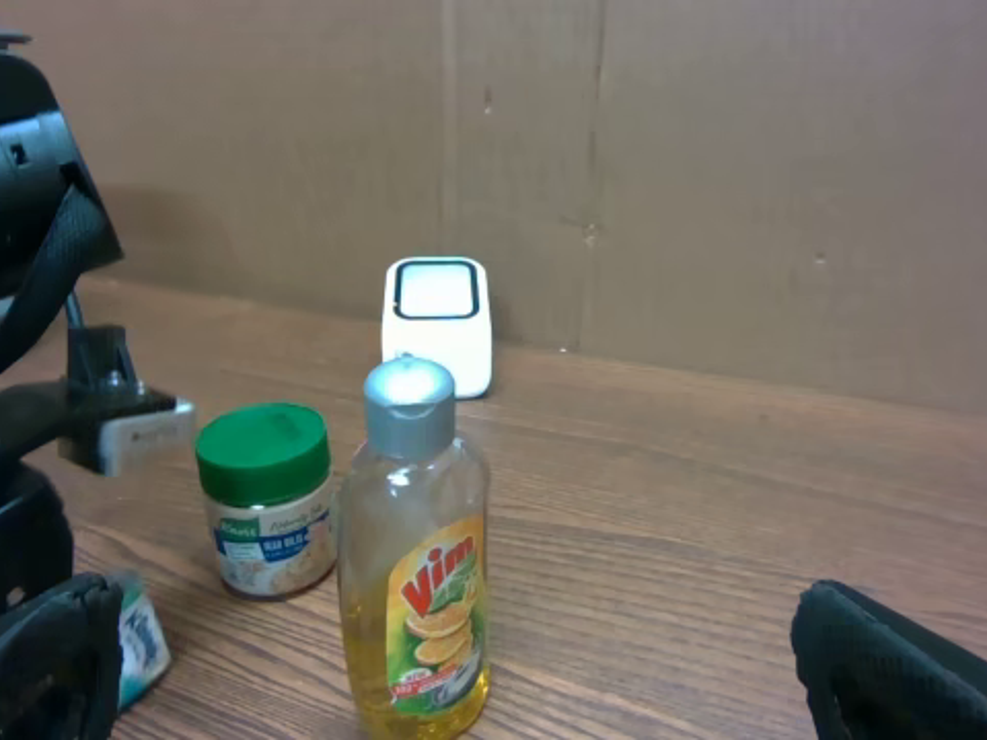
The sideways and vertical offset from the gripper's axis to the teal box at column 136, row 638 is 14.9 cm to the left and 15.6 cm down.
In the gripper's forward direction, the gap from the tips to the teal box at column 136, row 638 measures 14.0 cm.
